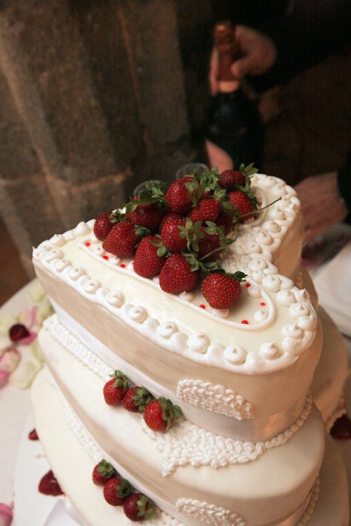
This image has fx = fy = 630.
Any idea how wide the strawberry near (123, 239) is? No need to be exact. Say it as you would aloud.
thirty-one millimetres
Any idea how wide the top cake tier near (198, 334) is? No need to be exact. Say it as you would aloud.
two hundred forty-six millimetres
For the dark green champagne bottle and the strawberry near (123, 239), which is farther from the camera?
the dark green champagne bottle
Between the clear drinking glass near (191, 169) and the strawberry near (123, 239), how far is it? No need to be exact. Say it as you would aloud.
four hundred forty-seven millimetres
